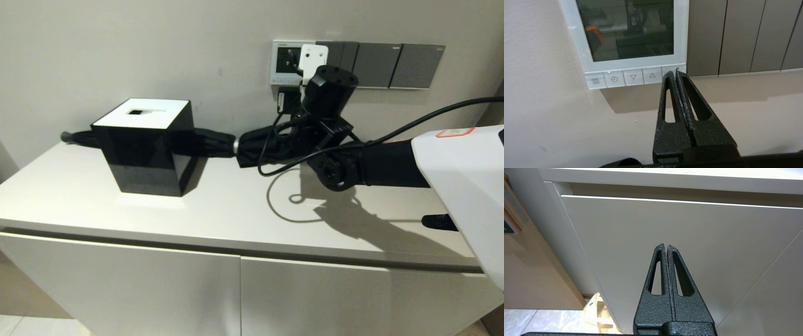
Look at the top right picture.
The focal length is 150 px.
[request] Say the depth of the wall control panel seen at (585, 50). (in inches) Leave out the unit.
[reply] 4
